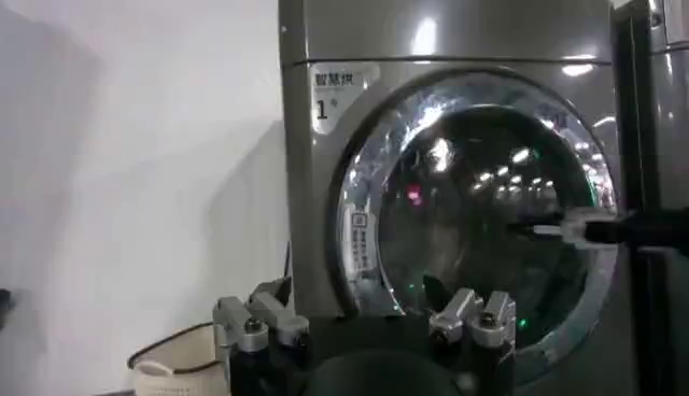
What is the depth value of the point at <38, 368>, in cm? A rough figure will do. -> Its depth is about 112 centimetres.
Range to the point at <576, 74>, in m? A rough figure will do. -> Around 0.71 metres.
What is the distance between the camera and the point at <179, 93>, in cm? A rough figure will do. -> Around 126 centimetres.
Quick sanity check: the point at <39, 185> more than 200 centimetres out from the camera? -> No.
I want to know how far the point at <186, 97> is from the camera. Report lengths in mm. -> Maybe 1262 millimetres.
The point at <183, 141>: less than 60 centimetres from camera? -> No.
